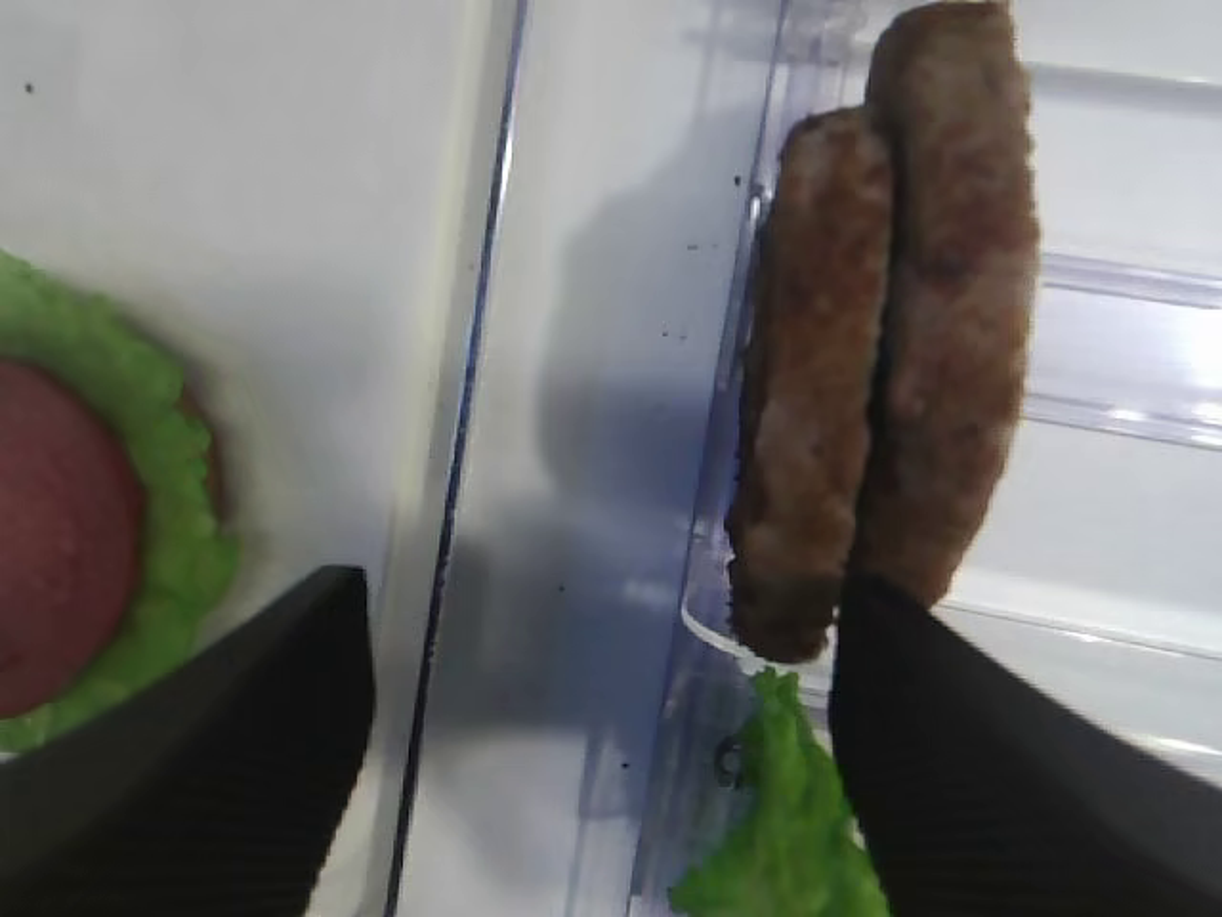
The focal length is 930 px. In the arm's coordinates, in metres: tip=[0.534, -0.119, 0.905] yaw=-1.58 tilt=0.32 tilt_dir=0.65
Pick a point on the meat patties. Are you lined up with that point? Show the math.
Meat patties: pixel (825, 325)
Going straight down, the gripper lands at: (692, 490)
Error right in the picture ≈ 0.026 m
Error up in the picture ≈ 0.039 m
Picture right, in the arm's axes = (cos(yaw), sin(yaw)) = (cos(-1.58), sin(-1.58)) = (-0.009, -1.000)
Picture up, in the arm's axes = (-sin(yaw), cos(yaw)) = (1.000, -0.009)
Move = error right × picture right + error up × picture up = 0.026 × (-0.009, -1.000) + 0.039 × (1.000, -0.009) = (0.039, -0.026) m
Target = tip + move = (0.534, -0.119) + (0.039, -0.026) = (0.573, -0.145) m
Distance to move = √(0.039² + (-0.026)²) = 0.047 m
Lined up (within 0.02 m)? 0.047 ≥ 0.02, so no
